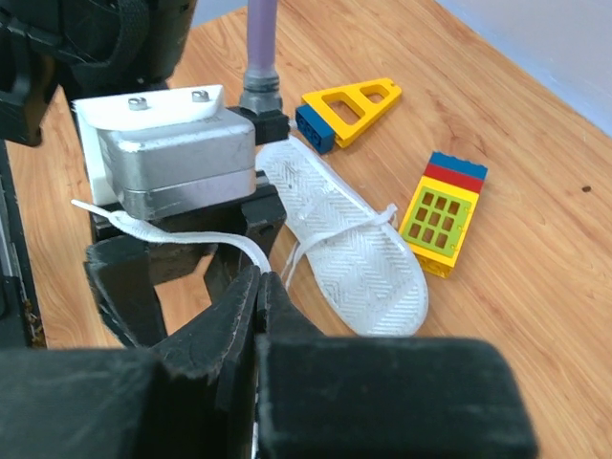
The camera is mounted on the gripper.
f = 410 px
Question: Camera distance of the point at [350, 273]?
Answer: 40.4 centimeters

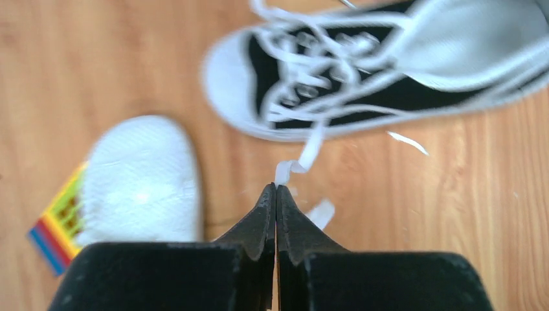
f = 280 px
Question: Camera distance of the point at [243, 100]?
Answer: 22.0 centimeters

